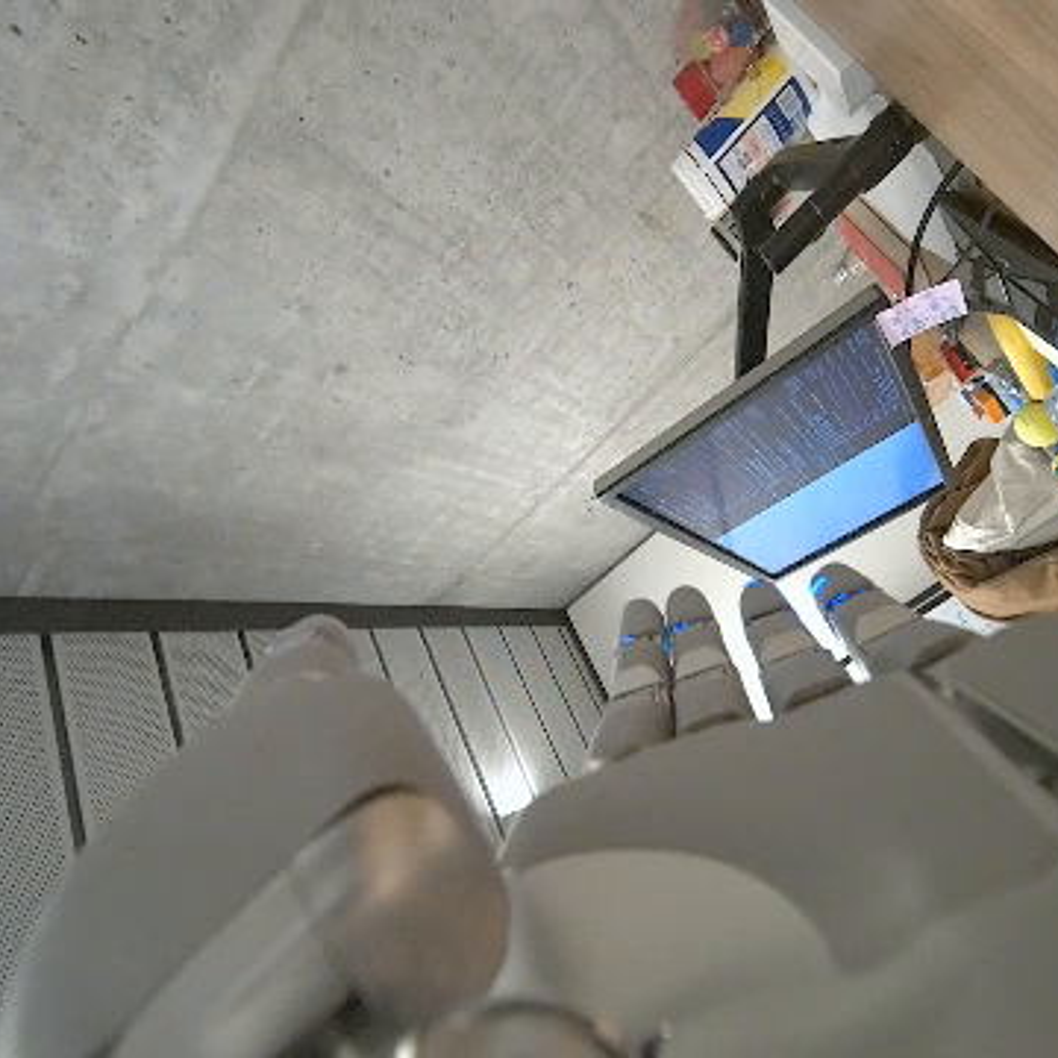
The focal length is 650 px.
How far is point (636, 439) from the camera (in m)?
2.01
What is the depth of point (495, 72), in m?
0.96
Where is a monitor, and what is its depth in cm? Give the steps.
Position in the image: (800, 456)
Edges: (687, 542), (917, 379)
Size in the image = √((917 - 687)² + (542 - 379)²) = 282 px
Real size ≈ 36.4 cm
Distance = focal length · real size / size in the image = 650 · 36.4 / 282 = 83.9 cm
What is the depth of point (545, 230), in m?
1.23
